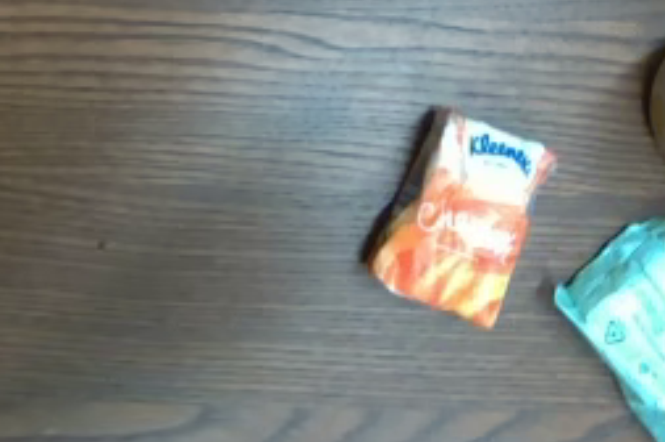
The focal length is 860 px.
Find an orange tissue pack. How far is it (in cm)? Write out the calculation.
Pixel: (453, 238)
Endpoints: (427, 303), (493, 128)
Span in pixels = √((493 - 427)² + (303 - 128)²) = 187 px
Physical span ≈ 7.2 cm
Depth = focal length × physical span / span in pixels = 860 × 7.2 / 187 = 33.1 cm
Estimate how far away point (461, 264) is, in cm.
32.9
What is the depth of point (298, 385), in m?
0.356
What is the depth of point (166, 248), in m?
0.354
